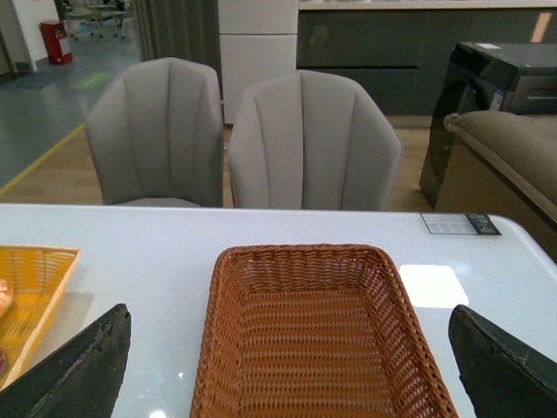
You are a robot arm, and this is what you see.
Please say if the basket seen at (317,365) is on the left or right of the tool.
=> right
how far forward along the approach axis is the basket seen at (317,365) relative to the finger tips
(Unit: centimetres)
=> ~25.3 centimetres
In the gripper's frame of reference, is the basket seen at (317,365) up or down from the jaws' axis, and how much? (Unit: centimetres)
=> 31.5 centimetres down
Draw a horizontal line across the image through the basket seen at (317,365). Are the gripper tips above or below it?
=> above
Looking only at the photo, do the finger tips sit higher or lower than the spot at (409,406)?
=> higher
